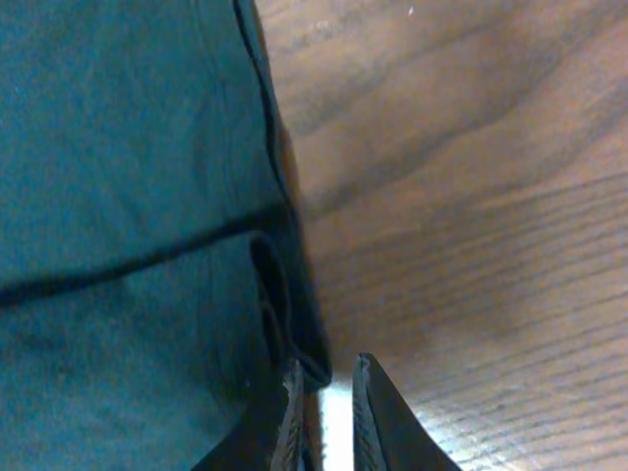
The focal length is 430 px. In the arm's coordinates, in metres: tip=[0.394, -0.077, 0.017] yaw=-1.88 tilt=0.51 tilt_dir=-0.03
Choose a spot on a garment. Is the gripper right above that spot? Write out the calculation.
Garment: pixel (114, 305)
Where the gripper would land: (341, 359)
Error right in the picture ≈ -0.071 m
Error up in the picture ≈ 0.014 m
Picture right, in the arm's axes = (cos(yaw), sin(yaw)) = (cos(-1.88), sin(-1.88)) = (-0.304, -0.953)
Picture up, in the arm's axes = (-sin(yaw), cos(yaw)) = (0.953, -0.304)
Move = error right × picture right + error up × picture up = -0.071 × (-0.304, -0.953) + 0.014 × (0.953, -0.304) = (0.035, 0.063) m
Target = tip + move = (0.394, -0.077) + (0.035, 0.063) = (0.429, -0.014) m
Length of the move = √(0.035² + 0.063²) = 0.072 m
Lined up (within 0.02 m)? 0.072 ≥ 0.02, so no
